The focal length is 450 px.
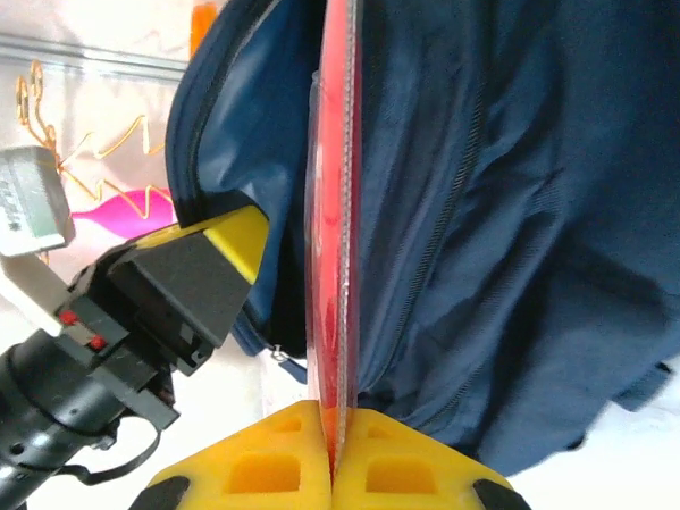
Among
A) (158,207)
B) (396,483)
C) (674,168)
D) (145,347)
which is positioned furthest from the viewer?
(158,207)

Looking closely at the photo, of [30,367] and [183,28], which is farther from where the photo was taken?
[183,28]

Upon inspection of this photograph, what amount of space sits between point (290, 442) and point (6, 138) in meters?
0.86

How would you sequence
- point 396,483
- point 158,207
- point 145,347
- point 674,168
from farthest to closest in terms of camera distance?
1. point 158,207
2. point 145,347
3. point 674,168
4. point 396,483

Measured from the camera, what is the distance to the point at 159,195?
654mm

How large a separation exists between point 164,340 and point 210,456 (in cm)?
15.5

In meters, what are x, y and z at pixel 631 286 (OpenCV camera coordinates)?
(0.104, 0.011, 0.160)

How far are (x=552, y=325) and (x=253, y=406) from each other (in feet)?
2.43

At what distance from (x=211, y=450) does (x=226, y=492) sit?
0.45 inches

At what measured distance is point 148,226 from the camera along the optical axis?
0.65 metres

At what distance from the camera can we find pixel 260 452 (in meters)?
0.07

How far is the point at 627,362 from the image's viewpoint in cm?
16.7

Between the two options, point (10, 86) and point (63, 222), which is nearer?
point (63, 222)

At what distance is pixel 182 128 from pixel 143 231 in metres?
0.52

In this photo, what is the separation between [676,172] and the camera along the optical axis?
5.96 inches

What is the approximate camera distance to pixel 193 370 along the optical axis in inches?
8.57

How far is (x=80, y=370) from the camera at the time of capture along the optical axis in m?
0.19

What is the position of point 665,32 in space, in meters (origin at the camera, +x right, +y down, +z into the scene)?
(0.107, -0.073, 0.149)

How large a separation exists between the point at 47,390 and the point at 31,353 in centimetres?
1.9

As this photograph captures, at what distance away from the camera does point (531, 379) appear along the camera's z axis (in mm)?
187

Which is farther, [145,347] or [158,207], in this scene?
[158,207]

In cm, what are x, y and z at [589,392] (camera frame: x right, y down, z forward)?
(10.0, 5.5, 17.9)

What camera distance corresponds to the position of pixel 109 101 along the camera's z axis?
0.79 meters
